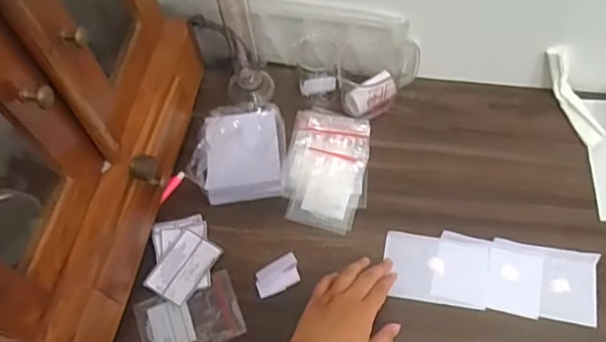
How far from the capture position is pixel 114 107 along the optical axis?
519 mm

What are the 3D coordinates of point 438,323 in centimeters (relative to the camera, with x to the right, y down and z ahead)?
(13.9, 15.6, 52.3)

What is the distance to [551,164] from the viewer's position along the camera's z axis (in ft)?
1.947

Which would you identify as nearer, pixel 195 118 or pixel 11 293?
pixel 11 293

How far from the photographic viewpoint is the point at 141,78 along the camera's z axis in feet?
1.798

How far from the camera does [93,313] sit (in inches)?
18.25

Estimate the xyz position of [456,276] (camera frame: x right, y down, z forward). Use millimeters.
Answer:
(164, 113, 544)

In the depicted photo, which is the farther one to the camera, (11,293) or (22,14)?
(11,293)

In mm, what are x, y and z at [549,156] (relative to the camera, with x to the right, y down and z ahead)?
(290, -17, 598)

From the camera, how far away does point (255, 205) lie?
1.972 ft

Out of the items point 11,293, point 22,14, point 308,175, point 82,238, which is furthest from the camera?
point 308,175

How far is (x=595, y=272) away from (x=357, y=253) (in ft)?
0.824

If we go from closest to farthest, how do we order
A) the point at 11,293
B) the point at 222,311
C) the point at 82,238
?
the point at 11,293
the point at 82,238
the point at 222,311

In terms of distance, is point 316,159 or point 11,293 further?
point 316,159

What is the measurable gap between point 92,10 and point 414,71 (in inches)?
14.79

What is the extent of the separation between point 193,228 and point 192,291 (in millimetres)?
71

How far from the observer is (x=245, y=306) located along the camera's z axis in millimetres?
548

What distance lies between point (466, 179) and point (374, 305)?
0.642 feet

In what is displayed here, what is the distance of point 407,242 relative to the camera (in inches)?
22.24

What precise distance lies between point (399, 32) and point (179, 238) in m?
0.341

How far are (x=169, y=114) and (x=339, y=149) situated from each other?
197 millimetres

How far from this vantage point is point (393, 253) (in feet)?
1.842

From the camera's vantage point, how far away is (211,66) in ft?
2.288
